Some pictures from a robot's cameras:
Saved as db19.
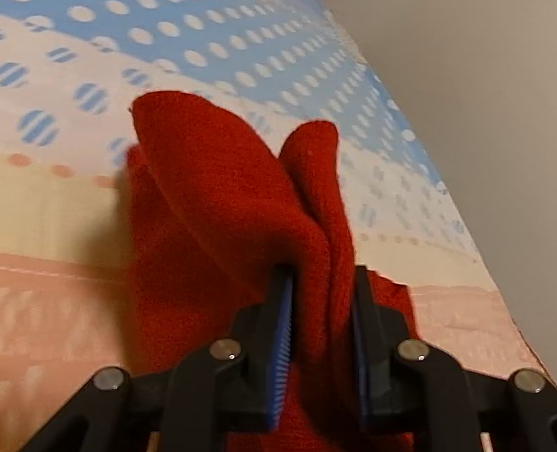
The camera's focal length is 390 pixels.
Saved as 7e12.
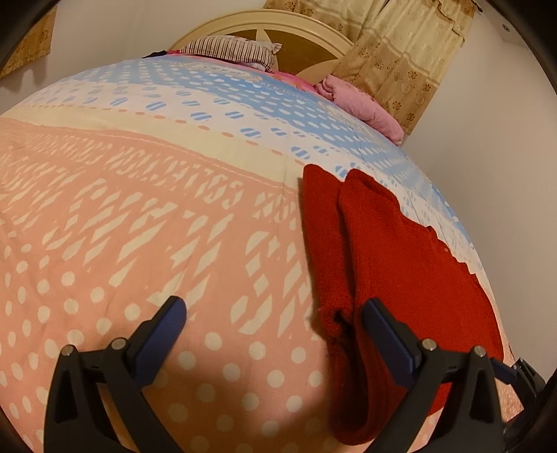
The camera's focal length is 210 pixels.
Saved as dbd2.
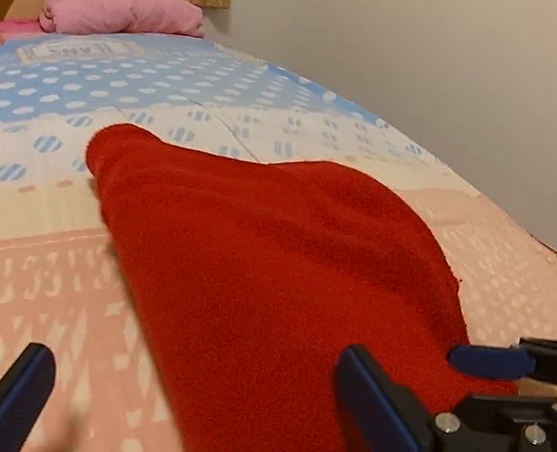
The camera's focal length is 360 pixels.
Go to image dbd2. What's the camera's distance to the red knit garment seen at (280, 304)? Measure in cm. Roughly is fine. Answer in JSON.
{"value_cm": 16}
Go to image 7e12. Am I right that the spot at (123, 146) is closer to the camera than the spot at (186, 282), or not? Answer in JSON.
{"value": false}
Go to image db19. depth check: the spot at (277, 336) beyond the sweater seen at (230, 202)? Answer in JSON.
{"value": false}
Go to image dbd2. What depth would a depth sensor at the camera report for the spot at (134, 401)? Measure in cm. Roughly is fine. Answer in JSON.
{"value_cm": 14}
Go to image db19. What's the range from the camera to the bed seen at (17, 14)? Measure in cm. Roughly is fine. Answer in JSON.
{"value_cm": 25}
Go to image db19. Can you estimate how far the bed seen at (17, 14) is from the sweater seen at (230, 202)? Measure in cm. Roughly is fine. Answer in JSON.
{"value_cm": 32}
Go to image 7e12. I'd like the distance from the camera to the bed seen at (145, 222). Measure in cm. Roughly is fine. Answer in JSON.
{"value_cm": 13}
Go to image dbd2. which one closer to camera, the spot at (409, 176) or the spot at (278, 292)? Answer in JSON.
{"value": "spot at (278, 292)"}
